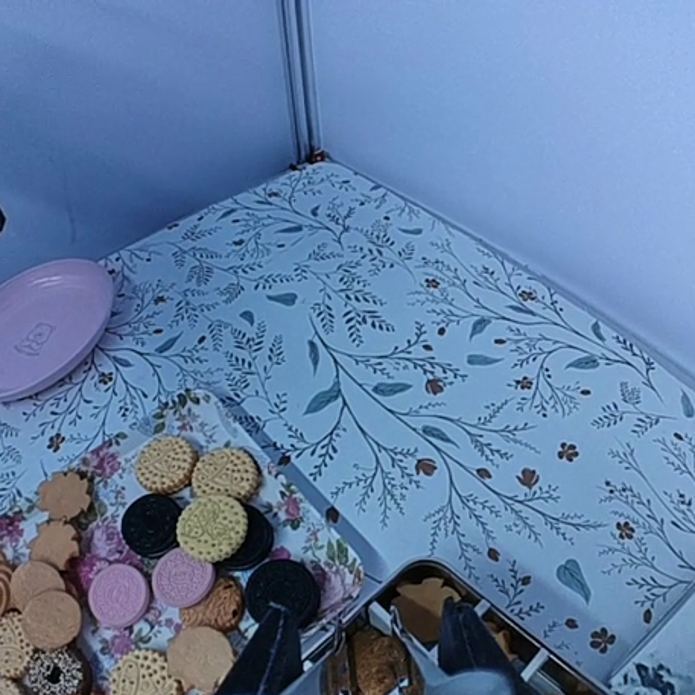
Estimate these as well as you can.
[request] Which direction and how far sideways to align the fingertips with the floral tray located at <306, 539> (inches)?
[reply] Left 1.5 in
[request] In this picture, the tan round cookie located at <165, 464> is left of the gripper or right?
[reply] Left
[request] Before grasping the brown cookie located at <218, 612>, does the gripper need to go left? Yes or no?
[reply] Yes
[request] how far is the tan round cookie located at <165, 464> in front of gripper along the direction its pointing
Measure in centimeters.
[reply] 22.5 cm
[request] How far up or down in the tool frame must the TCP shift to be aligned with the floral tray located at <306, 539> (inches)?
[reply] Down 6.1 in
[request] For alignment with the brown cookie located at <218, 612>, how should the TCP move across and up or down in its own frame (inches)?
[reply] Left 3.5 in; down 6.7 in
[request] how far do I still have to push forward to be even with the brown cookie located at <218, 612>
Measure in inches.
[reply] 5.1 in
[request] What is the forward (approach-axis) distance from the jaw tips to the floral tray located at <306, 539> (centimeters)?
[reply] 18.3 cm
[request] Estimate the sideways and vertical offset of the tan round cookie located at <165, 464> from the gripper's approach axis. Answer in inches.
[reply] Left 5.7 in; down 5.1 in
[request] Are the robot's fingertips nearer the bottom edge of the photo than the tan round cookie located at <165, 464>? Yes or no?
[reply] Yes
